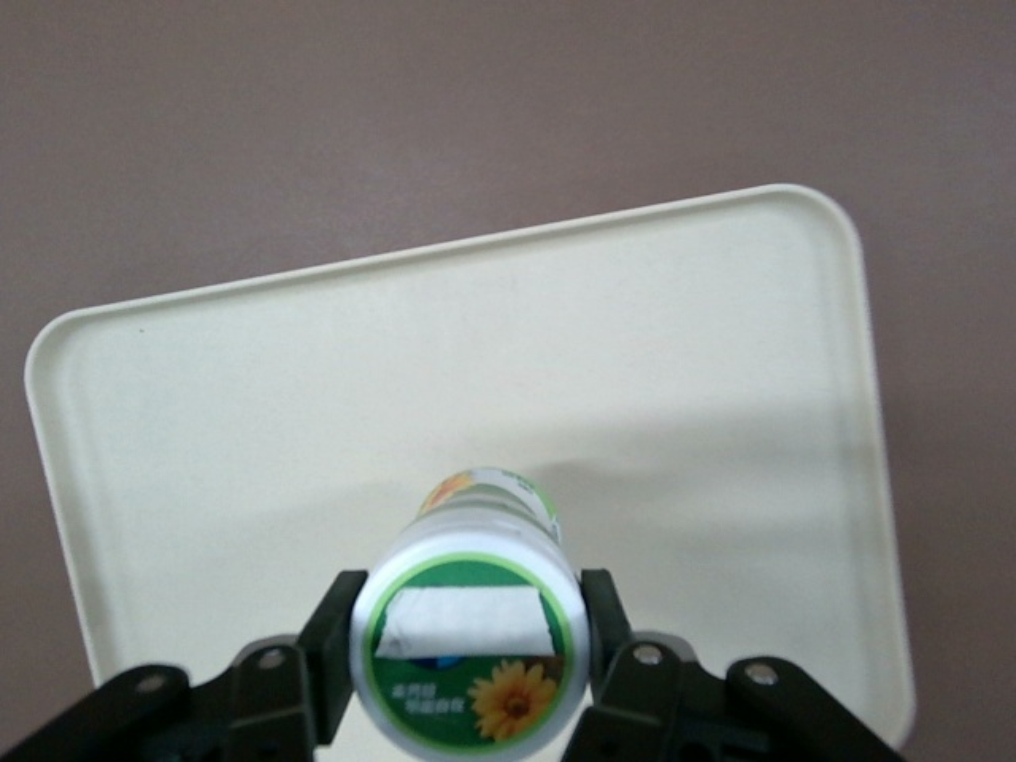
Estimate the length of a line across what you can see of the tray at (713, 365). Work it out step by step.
Physical span ≈ 38.9 cm
Opposite edges: (66, 557), (882, 458)
Apparent span = √((882 - 66)² + (557 - 458)²) = 822 px
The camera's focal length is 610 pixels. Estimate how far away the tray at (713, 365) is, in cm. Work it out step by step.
Distance from the camera = focal length · physical span / apparent span = 610 · 38.9 / 822 = 28.9 cm
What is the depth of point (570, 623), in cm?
13.2
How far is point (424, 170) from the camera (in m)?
0.282
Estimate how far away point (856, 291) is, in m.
0.266
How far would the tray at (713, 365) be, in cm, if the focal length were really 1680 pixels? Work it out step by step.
Distance from the camera = focal length · physical span / apparent span = 1680 · 38.9 / 822 = 79.5 cm
